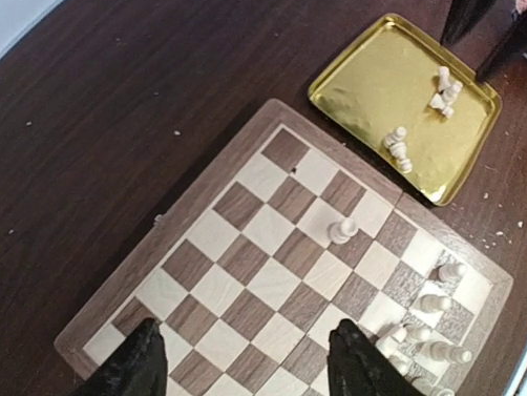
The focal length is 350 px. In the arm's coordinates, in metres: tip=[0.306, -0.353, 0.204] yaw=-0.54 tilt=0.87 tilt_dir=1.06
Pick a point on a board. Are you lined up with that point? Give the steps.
Board: pixel (241, 275)
Spot straight below the gripper: (254, 322)
Gap right in the image: about -0.010 m
Gap up in the image: about 0.036 m
Image right, in the arm's axes = (cos(yaw), sin(yaw)) = (cos(-0.54), sin(-0.54)) = (0.858, -0.514)
Image up, in the arm's axes = (-sin(yaw), cos(yaw)) = (0.514, 0.858)
Move = gap right * image right + gap up * image up = -0.010 * (0.858, -0.514) + 0.036 * (0.514, 0.858) = (0.010, 0.036) m
New position = tip + move = (0.306, -0.353) + (0.010, 0.036) = (0.316, -0.317) m
Length of the move = sqrt(0.010^2 + 0.036^2) = 0.037 m
Lined up (within 0.02 m)? 0.037 >= 0.02, so no
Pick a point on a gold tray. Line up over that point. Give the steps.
Gold tray: pixel (377, 88)
Spot straight below the gripper: (254, 322)
Gap right in the image: about 0.130 m
Gap up in the image: about 0.221 m
Image right, in the arm's axes = (cos(yaw), sin(yaw)) = (cos(-0.54), sin(-0.54)) = (0.858, -0.514)
Image up, in the arm's axes = (-sin(yaw), cos(yaw)) = (0.514, 0.858)
Move = gap right * image right + gap up * image up = 0.130 * (0.858, -0.514) + 0.221 * (0.514, 0.858) = (0.225, 0.123) m
New position = tip + move = (0.306, -0.353) + (0.225, 0.123) = (0.531, -0.230) m
Length of the move = sqrt(0.225^2 + 0.123^2) = 0.256 m
Lined up to begin with (within 0.02 m)? 0.256 >= 0.02, so no
